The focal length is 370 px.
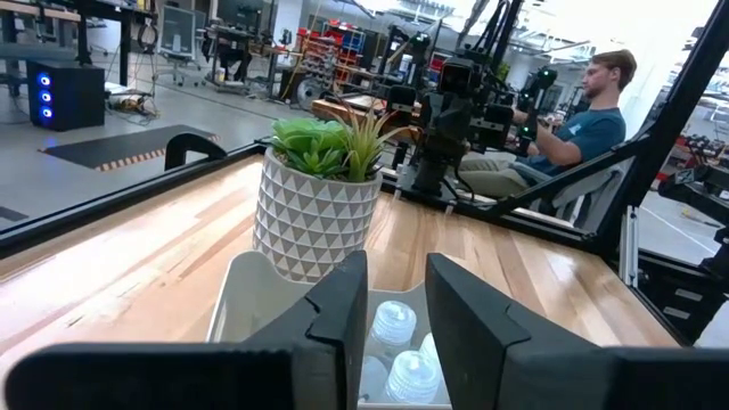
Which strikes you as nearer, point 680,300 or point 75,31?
point 680,300

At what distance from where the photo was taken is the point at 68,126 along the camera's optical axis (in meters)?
2.824

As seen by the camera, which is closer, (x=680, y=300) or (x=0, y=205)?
(x=680, y=300)

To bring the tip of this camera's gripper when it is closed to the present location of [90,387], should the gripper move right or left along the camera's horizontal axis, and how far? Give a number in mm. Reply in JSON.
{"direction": "left", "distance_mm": 37}

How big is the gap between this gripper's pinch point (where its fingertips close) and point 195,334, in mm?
257

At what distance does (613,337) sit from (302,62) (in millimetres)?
4451

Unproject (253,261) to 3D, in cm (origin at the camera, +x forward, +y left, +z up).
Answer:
(26.4, 8.2, -3.8)

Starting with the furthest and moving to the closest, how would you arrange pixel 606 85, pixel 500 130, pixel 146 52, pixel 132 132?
pixel 146 52 > pixel 132 132 > pixel 606 85 > pixel 500 130

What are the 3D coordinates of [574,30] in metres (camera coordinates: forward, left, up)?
(3.788, -2.152, 1.848)

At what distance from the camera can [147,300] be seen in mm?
319

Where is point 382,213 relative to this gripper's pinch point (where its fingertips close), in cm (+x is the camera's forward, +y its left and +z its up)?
(52.6, -1.5, 1.0)

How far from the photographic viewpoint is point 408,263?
19.69 inches

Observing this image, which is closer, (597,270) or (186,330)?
(186,330)

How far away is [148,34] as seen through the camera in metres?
4.195

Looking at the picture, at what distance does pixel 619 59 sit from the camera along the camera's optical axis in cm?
158.6

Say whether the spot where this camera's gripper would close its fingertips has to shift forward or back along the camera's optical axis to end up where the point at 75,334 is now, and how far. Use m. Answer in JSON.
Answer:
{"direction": "forward", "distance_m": 0.162}

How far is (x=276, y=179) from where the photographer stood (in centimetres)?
36.2

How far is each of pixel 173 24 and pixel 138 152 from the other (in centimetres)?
240.5

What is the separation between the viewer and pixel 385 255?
1.659 ft

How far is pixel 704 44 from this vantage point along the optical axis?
0.564 metres

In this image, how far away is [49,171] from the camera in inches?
86.70

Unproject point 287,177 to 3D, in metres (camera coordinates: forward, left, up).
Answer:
(0.354, 0.076, 0.030)

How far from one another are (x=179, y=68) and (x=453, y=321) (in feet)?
17.671

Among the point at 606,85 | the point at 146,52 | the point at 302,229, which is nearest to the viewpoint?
the point at 302,229

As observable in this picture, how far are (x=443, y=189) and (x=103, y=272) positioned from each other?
0.599m

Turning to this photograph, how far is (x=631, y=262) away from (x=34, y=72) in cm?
366.7

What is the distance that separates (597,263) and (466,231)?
0.813 feet
